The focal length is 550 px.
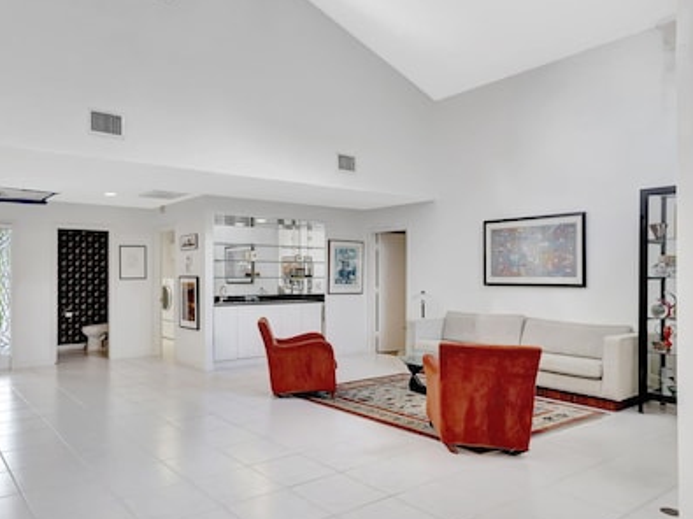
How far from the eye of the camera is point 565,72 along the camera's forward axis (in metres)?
6.99

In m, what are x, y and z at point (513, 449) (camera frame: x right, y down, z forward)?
(1.22, 1.43, 4.30)

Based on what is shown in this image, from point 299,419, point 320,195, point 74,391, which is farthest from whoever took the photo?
point 320,195

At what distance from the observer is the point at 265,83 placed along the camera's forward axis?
6.18 m

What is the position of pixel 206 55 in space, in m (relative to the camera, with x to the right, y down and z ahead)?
(-1.51, -2.18, 5.66)

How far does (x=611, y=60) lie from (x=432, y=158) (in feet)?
8.37

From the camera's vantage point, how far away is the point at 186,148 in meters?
5.43

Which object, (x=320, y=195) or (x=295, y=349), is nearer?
(x=295, y=349)

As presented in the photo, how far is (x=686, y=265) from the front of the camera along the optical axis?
3.14 metres

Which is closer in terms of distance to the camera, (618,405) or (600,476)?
(600,476)

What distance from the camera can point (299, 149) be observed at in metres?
6.49

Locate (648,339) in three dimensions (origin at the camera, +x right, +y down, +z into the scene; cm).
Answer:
(314, 84, 624)

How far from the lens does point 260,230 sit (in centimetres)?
821

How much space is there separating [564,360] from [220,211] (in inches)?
185

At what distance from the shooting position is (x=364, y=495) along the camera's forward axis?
3.43 m

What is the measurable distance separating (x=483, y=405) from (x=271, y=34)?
465cm

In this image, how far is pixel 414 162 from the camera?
805 centimetres

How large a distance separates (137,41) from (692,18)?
4.42 m

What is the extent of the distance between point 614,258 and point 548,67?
8.18 feet

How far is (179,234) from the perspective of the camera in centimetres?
807

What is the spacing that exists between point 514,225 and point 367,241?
2770 mm

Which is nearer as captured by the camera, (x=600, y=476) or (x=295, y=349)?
(x=600, y=476)

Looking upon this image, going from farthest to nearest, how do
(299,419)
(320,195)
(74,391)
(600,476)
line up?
(320,195) → (74,391) → (299,419) → (600,476)
